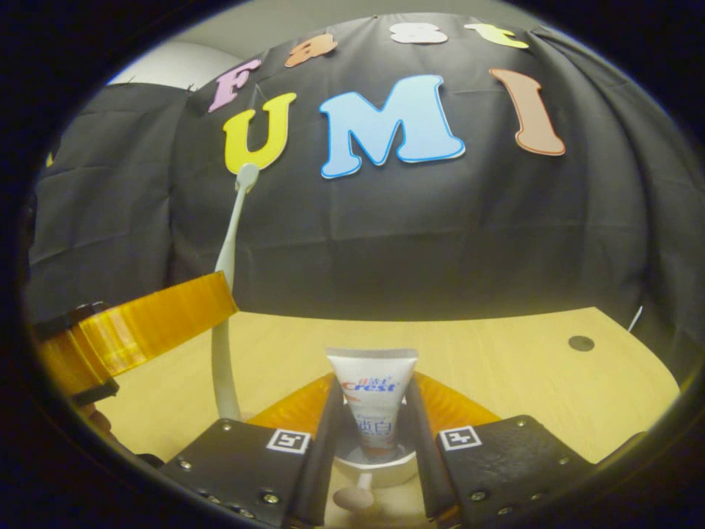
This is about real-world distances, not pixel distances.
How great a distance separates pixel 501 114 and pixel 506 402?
2.152ft

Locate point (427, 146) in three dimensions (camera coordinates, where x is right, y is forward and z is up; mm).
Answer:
(164, 454, 307)

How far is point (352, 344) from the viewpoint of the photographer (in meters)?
0.381

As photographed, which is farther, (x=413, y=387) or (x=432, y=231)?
(x=432, y=231)

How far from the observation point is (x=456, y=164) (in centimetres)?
44.1

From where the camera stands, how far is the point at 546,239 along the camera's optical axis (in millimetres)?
398

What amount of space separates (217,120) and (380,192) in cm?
80.9

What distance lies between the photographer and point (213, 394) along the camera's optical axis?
25.5cm

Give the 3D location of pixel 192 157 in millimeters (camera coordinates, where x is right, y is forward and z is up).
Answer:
(-690, 723, 512)

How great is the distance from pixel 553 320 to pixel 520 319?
7.4 centimetres

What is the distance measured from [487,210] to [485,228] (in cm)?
4.7

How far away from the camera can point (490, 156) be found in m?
0.409

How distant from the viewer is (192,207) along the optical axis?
751 millimetres

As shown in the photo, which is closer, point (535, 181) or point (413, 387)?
point (413, 387)

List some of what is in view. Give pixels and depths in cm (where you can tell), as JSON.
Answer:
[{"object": "white toothpaste tube", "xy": [372, 389], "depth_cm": 11.0}, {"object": "white cup", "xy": [377, 470]}, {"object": "light wooden table", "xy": [526, 375], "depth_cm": 20.5}, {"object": "small pinkish knob", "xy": [353, 498]}, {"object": "toothbrush", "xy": [229, 235]}]

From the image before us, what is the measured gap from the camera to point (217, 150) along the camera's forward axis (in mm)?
675

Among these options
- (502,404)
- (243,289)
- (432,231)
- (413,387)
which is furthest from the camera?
(243,289)

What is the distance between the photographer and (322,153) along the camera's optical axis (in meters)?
0.543
